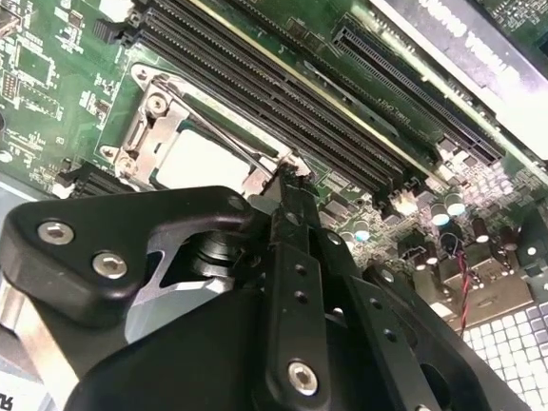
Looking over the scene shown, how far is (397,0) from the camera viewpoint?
7.5 centimetres

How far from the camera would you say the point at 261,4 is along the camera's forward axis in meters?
0.144

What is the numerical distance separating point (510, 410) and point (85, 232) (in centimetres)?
9.5

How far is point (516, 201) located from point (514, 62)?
133 mm

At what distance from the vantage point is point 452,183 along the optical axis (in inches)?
7.36

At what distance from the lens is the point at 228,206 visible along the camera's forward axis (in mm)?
106

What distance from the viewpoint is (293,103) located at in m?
0.166

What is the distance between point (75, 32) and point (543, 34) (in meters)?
0.183

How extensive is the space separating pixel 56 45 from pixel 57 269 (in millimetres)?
145

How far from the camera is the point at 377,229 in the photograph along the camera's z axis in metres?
0.216

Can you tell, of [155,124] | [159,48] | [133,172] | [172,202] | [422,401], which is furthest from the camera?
[133,172]

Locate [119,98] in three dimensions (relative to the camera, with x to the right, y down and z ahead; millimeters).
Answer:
(-75, -52, 180)

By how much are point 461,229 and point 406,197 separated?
0.053 meters

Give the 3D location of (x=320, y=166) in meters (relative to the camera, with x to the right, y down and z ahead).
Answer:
(0.023, -0.020, 0.193)

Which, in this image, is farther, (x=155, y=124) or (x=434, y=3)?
(x=155, y=124)

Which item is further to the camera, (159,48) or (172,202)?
(159,48)

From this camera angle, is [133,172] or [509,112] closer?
[509,112]

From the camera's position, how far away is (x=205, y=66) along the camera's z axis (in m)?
0.161

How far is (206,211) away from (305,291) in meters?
0.034

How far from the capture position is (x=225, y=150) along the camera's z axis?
18.3cm

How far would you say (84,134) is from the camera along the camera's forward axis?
199mm

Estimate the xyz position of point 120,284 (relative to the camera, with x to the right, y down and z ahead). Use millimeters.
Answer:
(-28, 14, 67)

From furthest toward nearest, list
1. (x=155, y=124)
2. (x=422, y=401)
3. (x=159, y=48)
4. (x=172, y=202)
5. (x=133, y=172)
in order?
(x=133, y=172) > (x=155, y=124) > (x=159, y=48) > (x=172, y=202) > (x=422, y=401)
